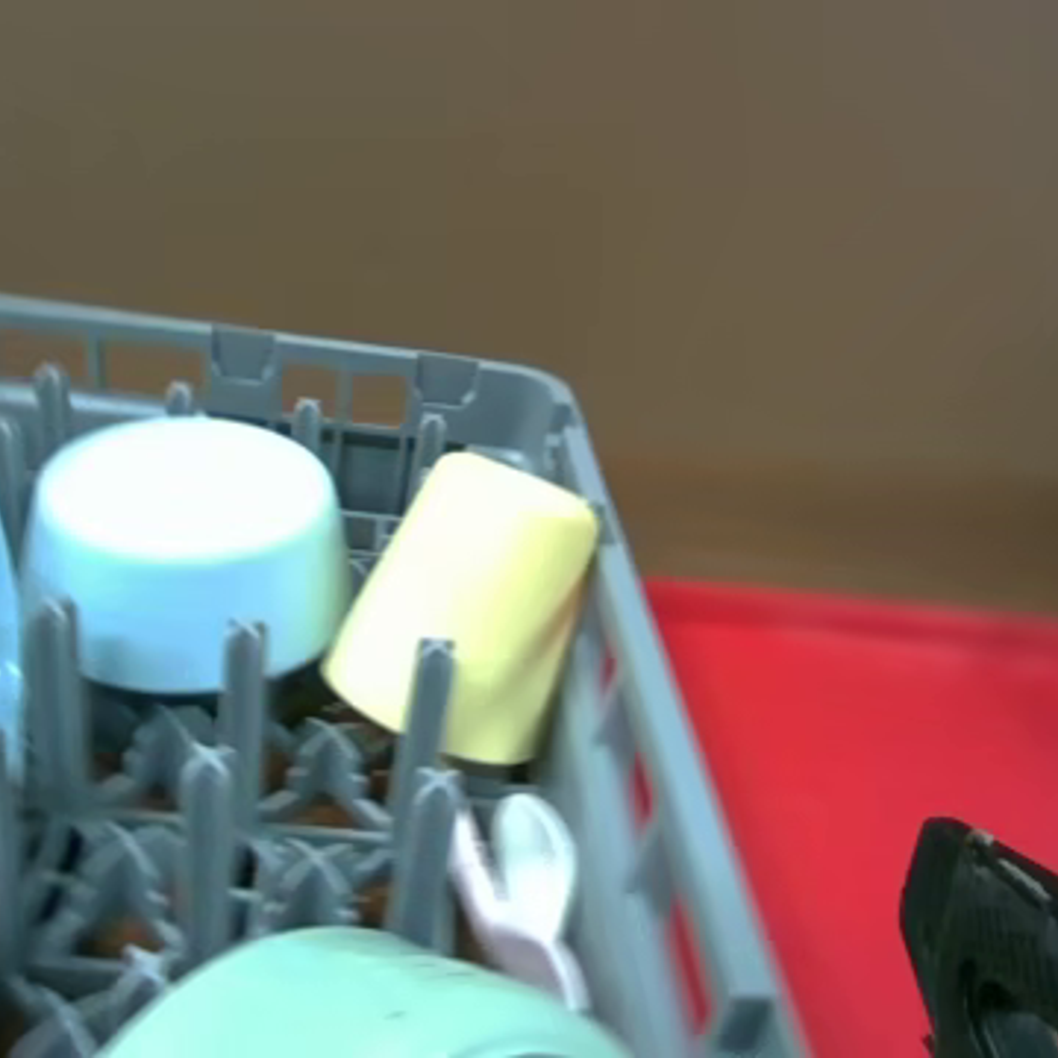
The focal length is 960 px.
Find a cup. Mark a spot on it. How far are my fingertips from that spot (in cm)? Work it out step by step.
Where the fingertips would meet: pixel (439, 870), depth ≈ 9.5 cm
Cup: pixel (477, 577), depth ≈ 28.7 cm
Ahead = object depth - fingertip depth = 28.7 - 9.5 = 19.2 cm
Right of the fingertips ≈ 0.9 cm
Down from the fingertips ≈ -2.0 cm
Total distance = √(ahead² + right² + down²) = √(19.2² + 0.9² + (-2.0)²) = 19.3 cm
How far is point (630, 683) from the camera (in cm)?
25.6
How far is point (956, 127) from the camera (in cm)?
56.5
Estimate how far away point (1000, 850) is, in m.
0.08
